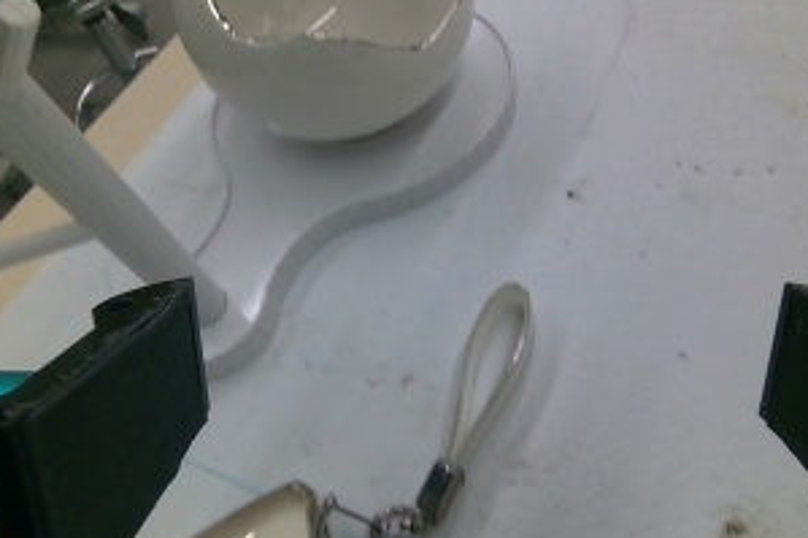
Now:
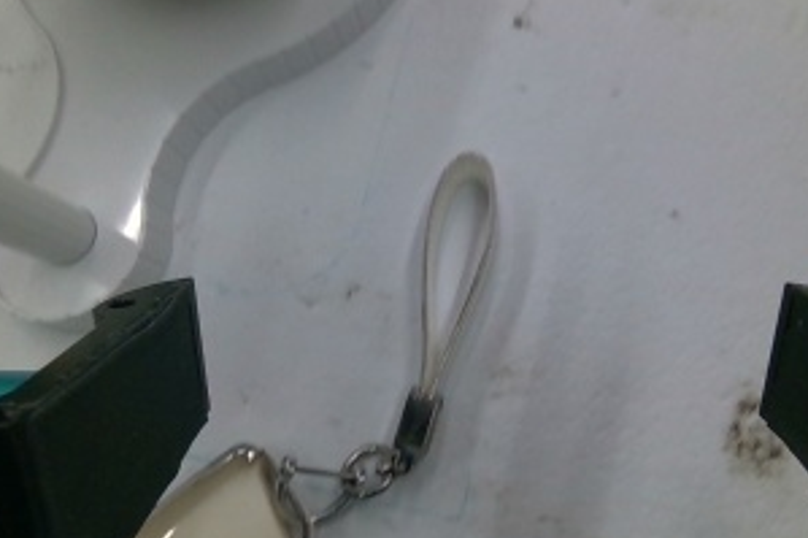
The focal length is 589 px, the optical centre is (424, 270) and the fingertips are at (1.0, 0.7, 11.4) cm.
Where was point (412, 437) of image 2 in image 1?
[431, 497]
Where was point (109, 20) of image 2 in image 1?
[270, 163]
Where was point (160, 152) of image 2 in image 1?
[285, 256]
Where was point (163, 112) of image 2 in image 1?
[292, 228]
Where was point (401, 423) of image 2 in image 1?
[424, 484]
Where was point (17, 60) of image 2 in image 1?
[200, 184]
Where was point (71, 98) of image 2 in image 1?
[231, 212]
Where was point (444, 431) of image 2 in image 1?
[461, 505]
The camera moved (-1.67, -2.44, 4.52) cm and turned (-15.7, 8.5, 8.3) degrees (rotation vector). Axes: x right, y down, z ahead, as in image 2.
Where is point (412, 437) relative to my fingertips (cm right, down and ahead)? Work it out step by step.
Same point in image 1: (431, 497)
Lens distortion: small
With the camera's turn undone = (431, 497) rotated by (15.7, -8.5, -8.3) degrees = (365, 329)
Shift in y = 329 - 437 = -108 px
Pixels from centre = 329 - 270 = 59 px
Depth = (focal length * move down - pixels from centre * move ahead) / shift = (589 * (-2.44) - 59 * 4.52) / (-108) = (-1437.16 - 266.68) / (-108) = -1703.84 / (-108) = 15.8 cm
Right of the camera = (x - centre x) * depth / focal length = (412 - 424) * 15.8 / 589 = -0.3 cm
Down from the camera = (y - centre y) * depth / focal length = (437 - 270) * 15.8 / 589 = 4.5 cm
From the fingertips = (right, down, depth) - fingertips = (-0.3, 4.5, 15.8) - (1.0, 0.7, 11.4) = (-1.3, 3.8, 4.4) cm
Between the fingers? no
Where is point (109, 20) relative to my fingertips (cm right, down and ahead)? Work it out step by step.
Same point in image 1: (270, 163)
Lens distortion: small, but the shift is too small to rely on once the turn is undone
Depth by eye: about 21.3 cm
Right of the camera: about -11.5 cm
Down from the camera: about -9.2 cm
From the fingertips = (right, down, depth) - fingertips = (-11.5, -9.2, 21.3) - (1.0, 0.7, 11.4) = (-12.5, -9.9, 9.9) cm
Between the fingers? no
